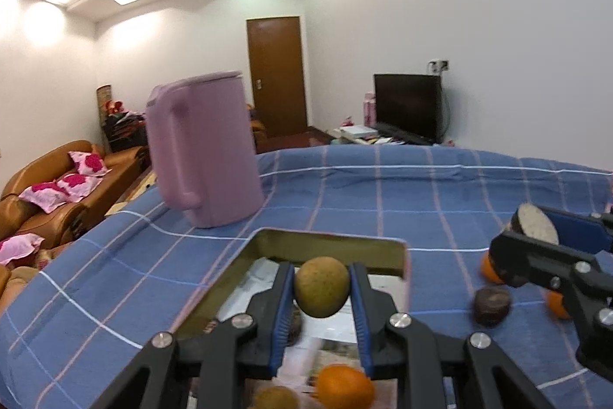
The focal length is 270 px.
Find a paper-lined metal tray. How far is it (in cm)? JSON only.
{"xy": [329, 243], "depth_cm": 25.3}
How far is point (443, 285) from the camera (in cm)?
23.3
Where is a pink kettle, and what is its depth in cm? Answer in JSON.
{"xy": [205, 150], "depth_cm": 32.4}
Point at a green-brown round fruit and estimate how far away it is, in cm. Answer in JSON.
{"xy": [321, 285], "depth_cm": 10.5}
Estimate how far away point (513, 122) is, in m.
1.092
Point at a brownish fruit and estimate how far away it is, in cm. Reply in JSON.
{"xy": [277, 404], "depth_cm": 12.4}
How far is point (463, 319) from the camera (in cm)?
19.3
